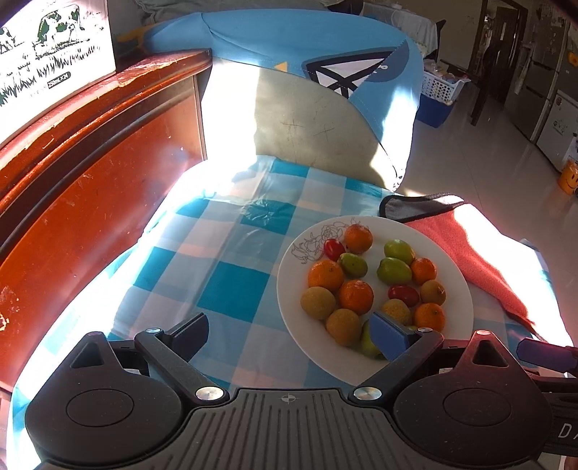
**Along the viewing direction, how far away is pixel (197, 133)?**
0.371 meters.

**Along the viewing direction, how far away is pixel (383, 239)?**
0.297 meters.

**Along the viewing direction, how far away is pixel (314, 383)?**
0.198 meters.

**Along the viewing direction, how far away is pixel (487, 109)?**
2.124 meters.

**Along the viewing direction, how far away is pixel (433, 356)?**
0.077 meters.

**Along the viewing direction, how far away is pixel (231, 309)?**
0.238 meters.

